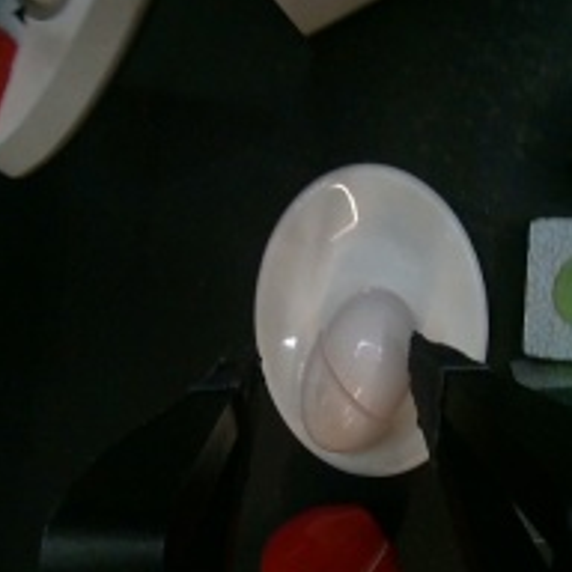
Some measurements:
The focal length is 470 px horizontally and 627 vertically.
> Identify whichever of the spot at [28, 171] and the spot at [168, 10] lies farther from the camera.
The spot at [28, 171].
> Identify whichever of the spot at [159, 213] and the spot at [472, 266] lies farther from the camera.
The spot at [159, 213].
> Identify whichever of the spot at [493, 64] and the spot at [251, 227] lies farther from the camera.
The spot at [251, 227].
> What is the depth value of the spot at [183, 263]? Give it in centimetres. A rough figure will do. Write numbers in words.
Twenty-four centimetres.
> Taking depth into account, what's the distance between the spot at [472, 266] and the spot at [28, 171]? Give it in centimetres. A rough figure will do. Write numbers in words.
Twenty-five centimetres.
